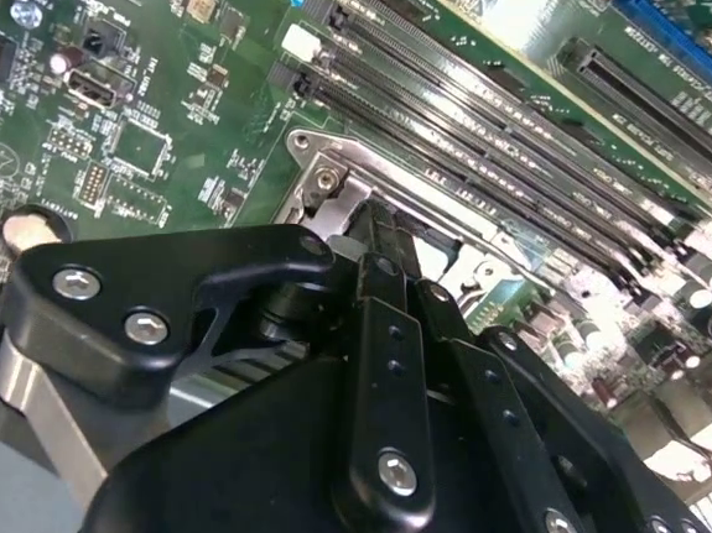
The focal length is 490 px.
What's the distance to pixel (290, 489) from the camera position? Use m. Around 0.062m
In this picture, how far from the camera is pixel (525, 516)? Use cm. Around 6.5cm
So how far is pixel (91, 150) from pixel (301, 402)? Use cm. Around 13.2cm
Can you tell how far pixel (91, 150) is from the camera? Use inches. Around 6.3in
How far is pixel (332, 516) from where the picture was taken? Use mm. Around 61mm
